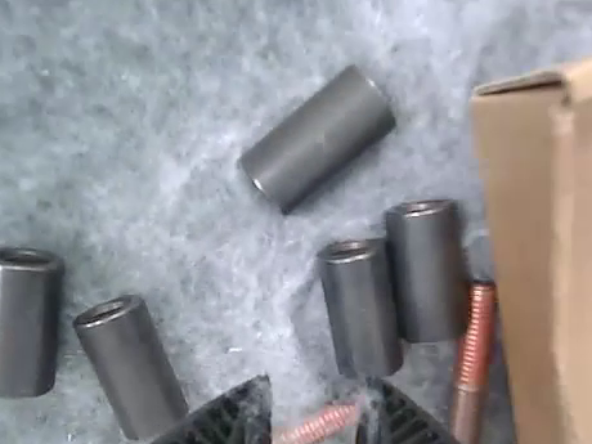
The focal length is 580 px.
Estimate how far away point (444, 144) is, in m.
0.146
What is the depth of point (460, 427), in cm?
16.3
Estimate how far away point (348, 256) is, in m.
0.142
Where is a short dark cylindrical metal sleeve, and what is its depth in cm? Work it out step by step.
Location: (348, 115)
Opposite edges: (258, 190), (378, 90)
Span in pixels = sqrt((378 - 258)**2 + (190 - 90)**2) = 156 px
True span ~ 3.5 cm
Depth = focal length * true span / span in pixels = 580 * 3.5 / 156 = 13.0 cm
